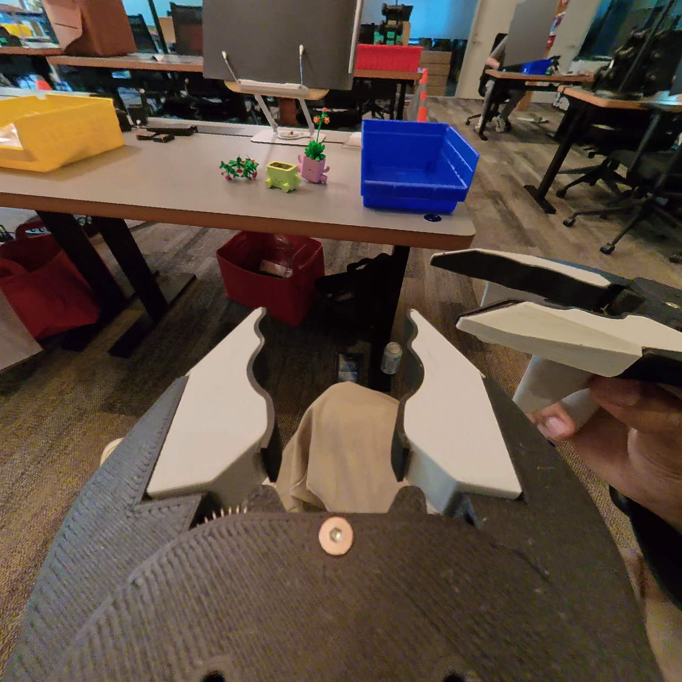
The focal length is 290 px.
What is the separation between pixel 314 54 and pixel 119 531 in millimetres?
1050

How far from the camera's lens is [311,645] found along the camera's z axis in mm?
39

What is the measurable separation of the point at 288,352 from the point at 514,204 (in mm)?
2316

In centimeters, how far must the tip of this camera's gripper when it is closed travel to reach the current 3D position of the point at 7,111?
116.0

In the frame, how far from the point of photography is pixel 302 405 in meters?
1.029

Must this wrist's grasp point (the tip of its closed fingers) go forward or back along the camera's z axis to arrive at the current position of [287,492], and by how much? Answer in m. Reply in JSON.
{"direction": "forward", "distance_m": 0.174}

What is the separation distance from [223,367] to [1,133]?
1.100 metres

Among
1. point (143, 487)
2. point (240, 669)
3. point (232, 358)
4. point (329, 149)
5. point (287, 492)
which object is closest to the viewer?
point (240, 669)

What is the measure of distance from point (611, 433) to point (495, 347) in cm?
118.3

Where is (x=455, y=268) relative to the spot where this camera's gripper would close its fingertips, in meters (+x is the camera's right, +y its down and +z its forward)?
(0.067, -0.028, 0.014)

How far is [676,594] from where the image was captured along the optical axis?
188 millimetres

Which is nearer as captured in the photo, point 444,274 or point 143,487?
point 143,487

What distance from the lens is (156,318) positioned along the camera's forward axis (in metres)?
1.275

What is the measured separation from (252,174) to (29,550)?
1084 mm

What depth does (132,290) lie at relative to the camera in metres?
1.402

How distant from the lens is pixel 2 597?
659mm

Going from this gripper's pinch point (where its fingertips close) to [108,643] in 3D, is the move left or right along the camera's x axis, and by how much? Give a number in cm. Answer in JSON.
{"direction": "left", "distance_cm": 3.2}

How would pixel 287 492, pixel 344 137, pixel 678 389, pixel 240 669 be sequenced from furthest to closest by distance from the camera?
pixel 344 137 > pixel 287 492 > pixel 678 389 > pixel 240 669

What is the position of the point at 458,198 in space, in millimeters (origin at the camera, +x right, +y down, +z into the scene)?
(227, -275, 552)

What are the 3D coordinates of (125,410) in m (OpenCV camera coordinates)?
(-0.746, 0.239, 0.989)

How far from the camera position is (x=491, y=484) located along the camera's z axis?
6.2cm

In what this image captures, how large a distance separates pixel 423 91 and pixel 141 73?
2.391 metres

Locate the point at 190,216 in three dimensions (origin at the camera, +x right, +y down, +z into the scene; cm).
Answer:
(-29.4, -24.4, 56.1)

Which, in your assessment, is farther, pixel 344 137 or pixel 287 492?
pixel 344 137

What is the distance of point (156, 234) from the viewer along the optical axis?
5.983 feet

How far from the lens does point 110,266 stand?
156.1cm

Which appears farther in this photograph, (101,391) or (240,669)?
(101,391)
